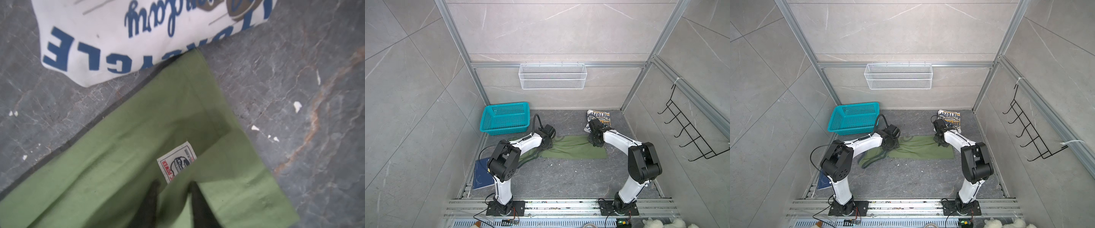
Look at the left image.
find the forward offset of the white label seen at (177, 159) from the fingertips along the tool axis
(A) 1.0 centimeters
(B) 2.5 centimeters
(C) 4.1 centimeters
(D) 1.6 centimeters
C
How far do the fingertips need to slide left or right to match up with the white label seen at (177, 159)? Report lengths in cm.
right by 0.4 centimeters
